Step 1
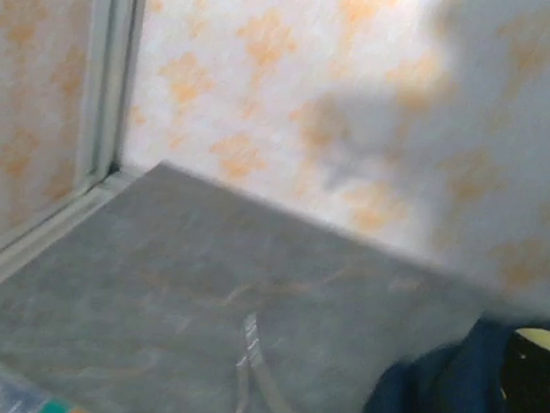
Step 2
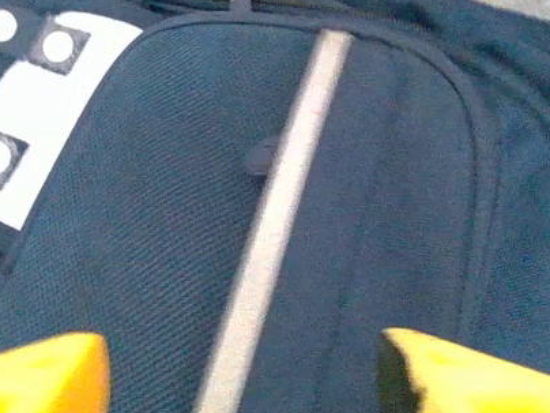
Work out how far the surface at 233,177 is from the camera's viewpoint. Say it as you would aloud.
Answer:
nineteen centimetres
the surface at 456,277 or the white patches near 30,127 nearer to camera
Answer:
the surface at 456,277
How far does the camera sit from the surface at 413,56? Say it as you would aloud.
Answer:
twenty centimetres
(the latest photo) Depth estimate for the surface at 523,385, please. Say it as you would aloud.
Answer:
eight centimetres
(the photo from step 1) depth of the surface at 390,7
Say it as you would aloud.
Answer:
forty-five centimetres
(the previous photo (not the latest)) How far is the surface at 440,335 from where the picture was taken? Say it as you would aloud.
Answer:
forty-five centimetres
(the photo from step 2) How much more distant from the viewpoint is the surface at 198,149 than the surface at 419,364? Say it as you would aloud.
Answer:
eleven centimetres
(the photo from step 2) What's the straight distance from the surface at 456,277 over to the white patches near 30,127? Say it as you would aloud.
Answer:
nineteen centimetres
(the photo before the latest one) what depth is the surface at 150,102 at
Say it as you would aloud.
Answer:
fifty-six centimetres
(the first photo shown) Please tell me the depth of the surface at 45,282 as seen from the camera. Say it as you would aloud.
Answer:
thirty-eight centimetres
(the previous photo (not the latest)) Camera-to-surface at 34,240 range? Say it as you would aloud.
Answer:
forty-five centimetres
